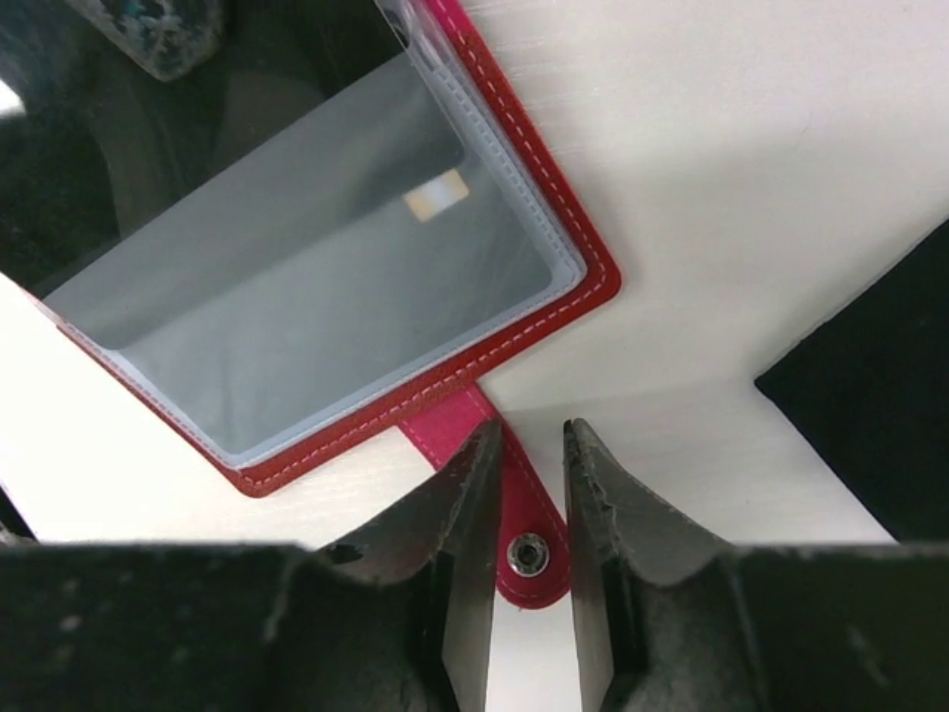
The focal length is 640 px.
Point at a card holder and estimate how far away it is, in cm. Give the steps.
Pixel: (312, 241)
Edges: (42, 300), (479, 39)
Apparent span = sqrt((479 - 42)^2 + (300 - 39)^2) = 509 px
Actual span: about 9.6 cm
Depth = focal length * actual span / apparent span = 640 * 9.6 / 509 = 12.1 cm
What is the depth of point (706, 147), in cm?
12.6
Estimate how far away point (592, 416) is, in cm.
15.1
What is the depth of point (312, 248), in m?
0.121
